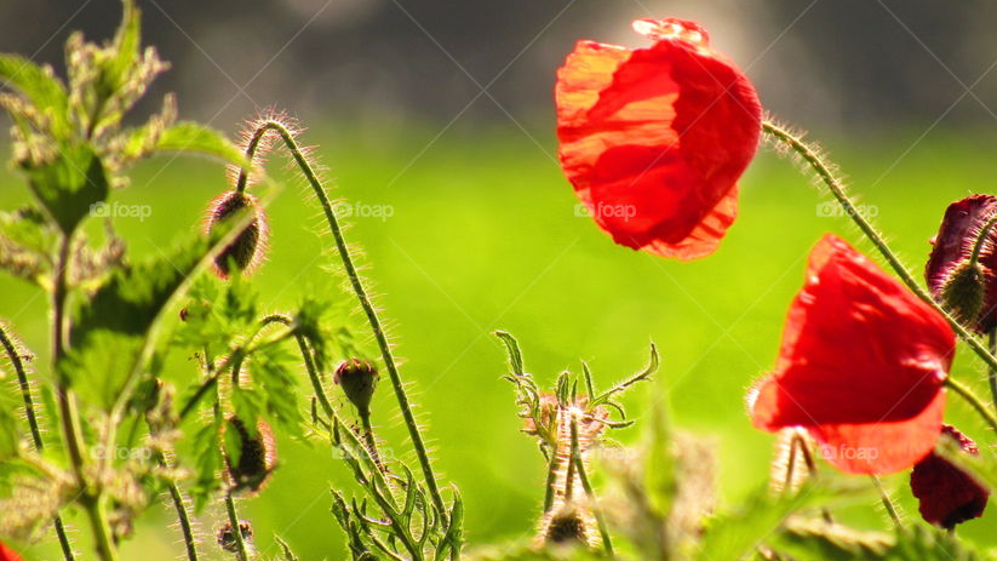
Along the viewing direction, how far away is the spot at pixel (918, 431)?
15.9 inches
Depth comparison between the dark red poppy bud at (989, 259) and the spot at pixel (894, 422): which is farther?
The dark red poppy bud at (989, 259)
The flower head at (658, 137): less than 10 inches from camera? Reply YES or NO.
NO
